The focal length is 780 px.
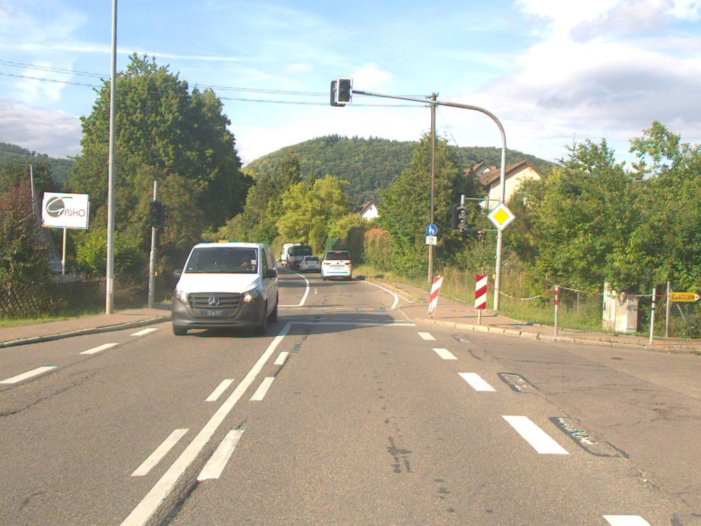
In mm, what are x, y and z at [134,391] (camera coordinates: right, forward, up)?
(-2553, 9143, -1445)

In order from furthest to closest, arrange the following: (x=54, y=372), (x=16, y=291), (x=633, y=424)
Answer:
(x=16, y=291) > (x=54, y=372) > (x=633, y=424)

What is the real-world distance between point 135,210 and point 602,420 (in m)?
34.3

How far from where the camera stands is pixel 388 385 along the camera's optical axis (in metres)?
9.54

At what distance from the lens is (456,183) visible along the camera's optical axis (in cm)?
4632

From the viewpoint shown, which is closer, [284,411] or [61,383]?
[284,411]

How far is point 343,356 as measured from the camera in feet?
41.1

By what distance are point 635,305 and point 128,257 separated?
20.1 m

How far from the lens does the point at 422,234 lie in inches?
1746

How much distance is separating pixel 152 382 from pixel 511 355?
6.15 meters

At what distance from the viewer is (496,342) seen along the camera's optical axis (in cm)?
1526

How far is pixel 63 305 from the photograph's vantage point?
22.2 m

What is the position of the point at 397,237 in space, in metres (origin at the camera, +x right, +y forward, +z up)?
(2.96, 49.53, 1.54)

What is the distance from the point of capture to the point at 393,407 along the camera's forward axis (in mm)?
8087

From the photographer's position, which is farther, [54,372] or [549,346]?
[549,346]

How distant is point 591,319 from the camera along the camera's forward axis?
21.8 metres

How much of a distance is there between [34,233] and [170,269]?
18948 millimetres

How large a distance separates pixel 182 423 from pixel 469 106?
667 inches

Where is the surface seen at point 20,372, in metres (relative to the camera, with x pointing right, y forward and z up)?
(-4.65, 10.88, -1.47)

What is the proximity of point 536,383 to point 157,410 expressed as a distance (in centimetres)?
483

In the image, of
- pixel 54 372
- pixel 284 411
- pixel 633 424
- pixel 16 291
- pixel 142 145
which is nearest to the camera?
pixel 633 424

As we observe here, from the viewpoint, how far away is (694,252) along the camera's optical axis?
18781 millimetres

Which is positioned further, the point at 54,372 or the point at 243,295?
the point at 243,295
